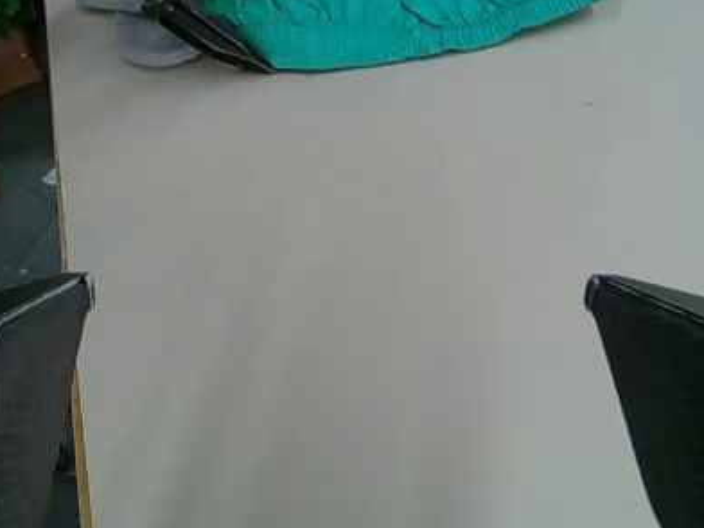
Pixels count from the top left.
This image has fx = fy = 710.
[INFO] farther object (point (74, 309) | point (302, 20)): point (302, 20)
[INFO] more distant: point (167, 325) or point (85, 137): point (85, 137)
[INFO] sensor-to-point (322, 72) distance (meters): 0.421
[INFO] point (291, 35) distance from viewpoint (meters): 0.408
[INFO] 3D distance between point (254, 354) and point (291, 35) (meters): 0.214
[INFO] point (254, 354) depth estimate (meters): 0.280
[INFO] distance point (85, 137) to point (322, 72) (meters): 0.156
